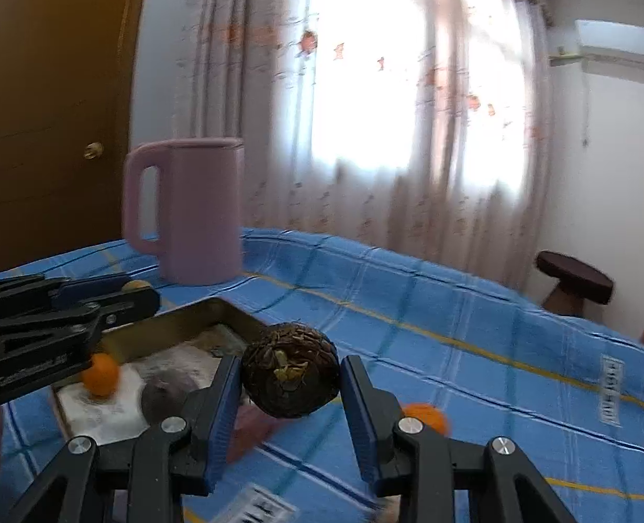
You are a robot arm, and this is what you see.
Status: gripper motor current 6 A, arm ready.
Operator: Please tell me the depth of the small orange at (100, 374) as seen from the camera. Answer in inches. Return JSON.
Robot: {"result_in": 8.0}
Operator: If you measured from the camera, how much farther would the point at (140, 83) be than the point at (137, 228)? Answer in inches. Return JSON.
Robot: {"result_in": 17.3}
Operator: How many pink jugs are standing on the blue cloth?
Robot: Just one.
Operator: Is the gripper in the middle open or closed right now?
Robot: It is partly open, with its two jaws on either side of a dark round object.
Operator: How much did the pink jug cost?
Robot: Can't tell from the photo.
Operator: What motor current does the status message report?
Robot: 6 A
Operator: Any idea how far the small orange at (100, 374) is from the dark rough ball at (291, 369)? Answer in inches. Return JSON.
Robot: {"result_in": 8.0}
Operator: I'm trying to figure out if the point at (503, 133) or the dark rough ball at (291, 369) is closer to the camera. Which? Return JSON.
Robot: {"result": "dark rough ball at (291, 369)"}
